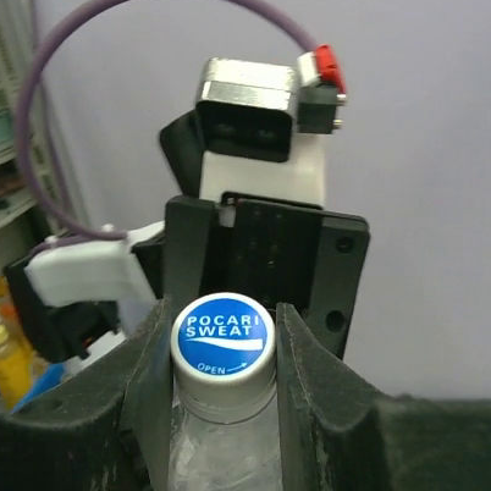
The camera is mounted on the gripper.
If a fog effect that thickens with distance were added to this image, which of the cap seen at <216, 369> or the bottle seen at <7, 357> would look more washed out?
The bottle.
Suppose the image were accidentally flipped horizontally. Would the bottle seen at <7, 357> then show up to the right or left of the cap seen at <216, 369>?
Right.
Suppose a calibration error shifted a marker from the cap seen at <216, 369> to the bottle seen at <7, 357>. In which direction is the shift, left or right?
Left.
